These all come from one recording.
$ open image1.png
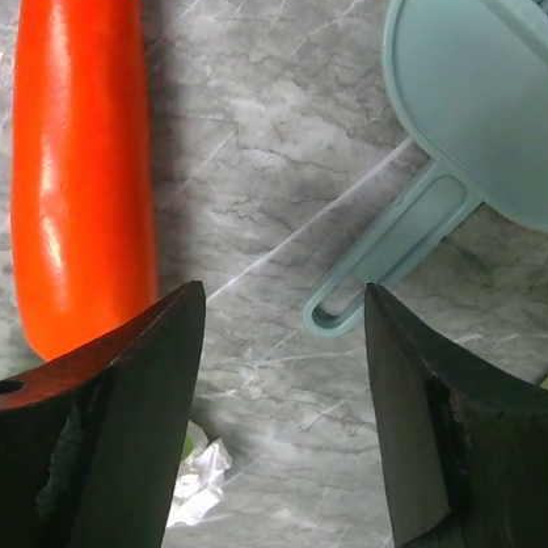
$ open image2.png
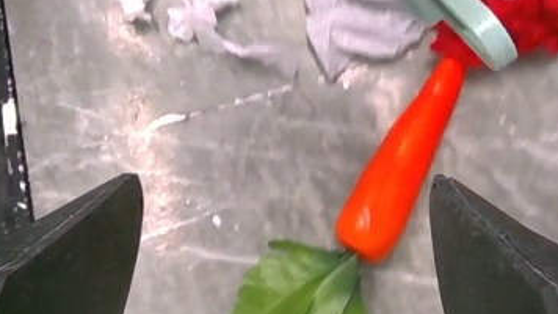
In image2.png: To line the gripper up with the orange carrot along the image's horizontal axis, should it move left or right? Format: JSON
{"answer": "right"}
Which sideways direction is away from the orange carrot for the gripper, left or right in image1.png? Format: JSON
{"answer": "right"}
